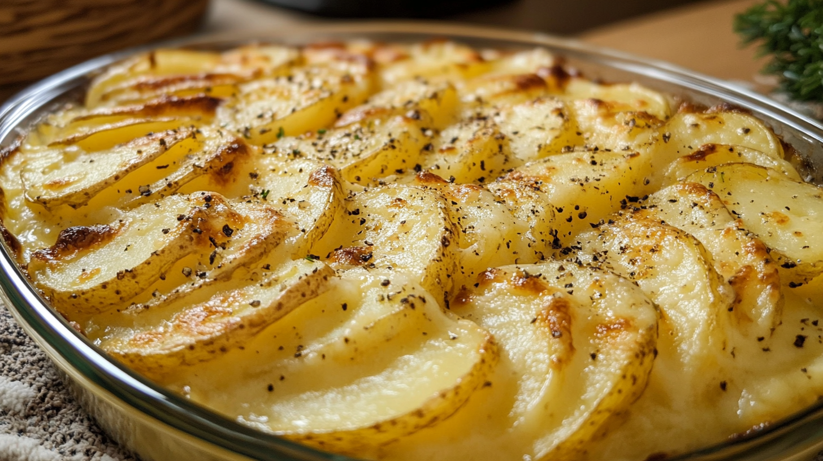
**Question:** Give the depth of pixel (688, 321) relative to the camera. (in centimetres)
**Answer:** 25.2 centimetres.

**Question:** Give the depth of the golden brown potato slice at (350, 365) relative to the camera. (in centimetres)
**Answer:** 24.3 centimetres.

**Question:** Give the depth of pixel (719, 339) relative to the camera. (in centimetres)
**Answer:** 25.1 centimetres.

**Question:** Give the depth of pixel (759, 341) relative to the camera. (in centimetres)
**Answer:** 25.8 centimetres.

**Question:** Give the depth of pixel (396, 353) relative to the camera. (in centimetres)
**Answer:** 24.4 centimetres.

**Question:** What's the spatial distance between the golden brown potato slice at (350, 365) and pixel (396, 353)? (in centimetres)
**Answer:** About 1.0 centimetres apart.

